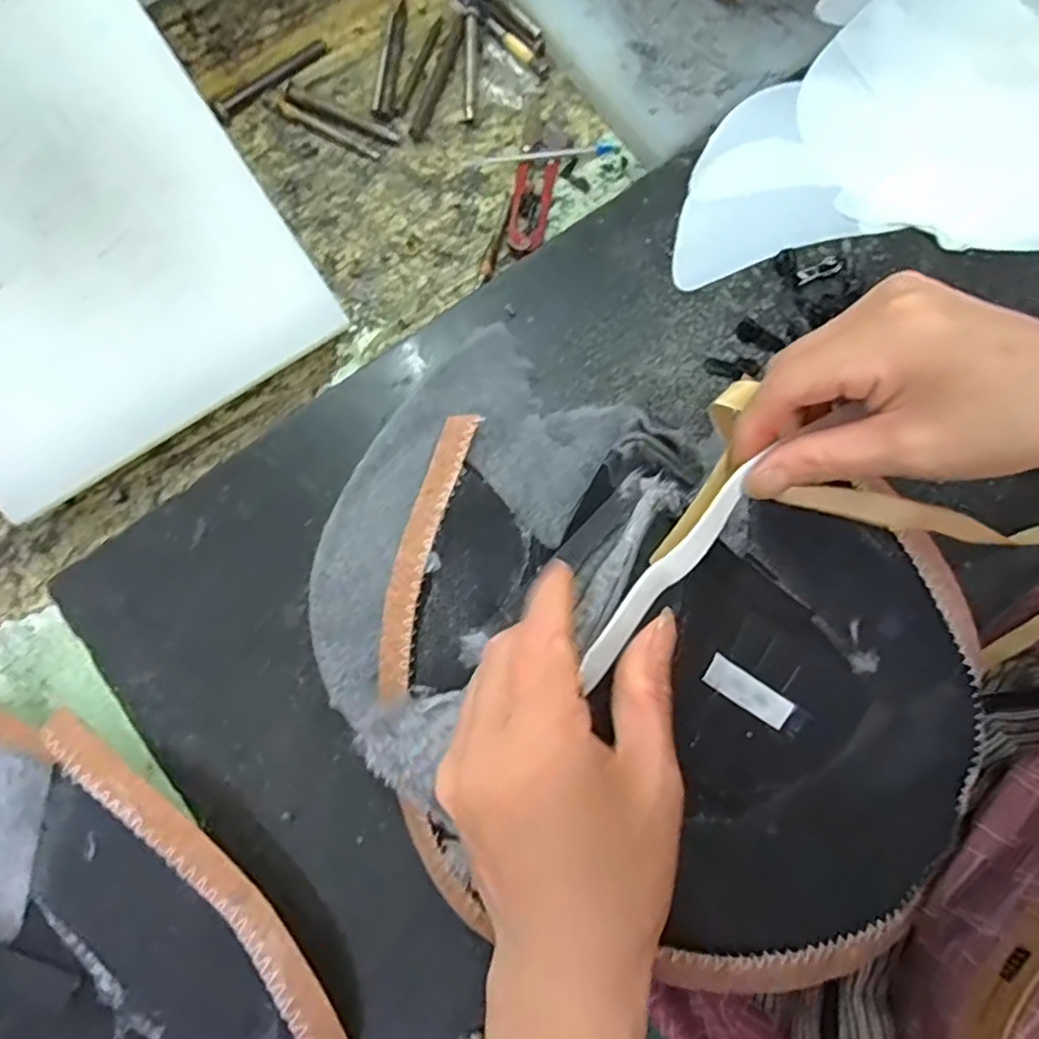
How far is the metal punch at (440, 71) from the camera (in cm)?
41.4
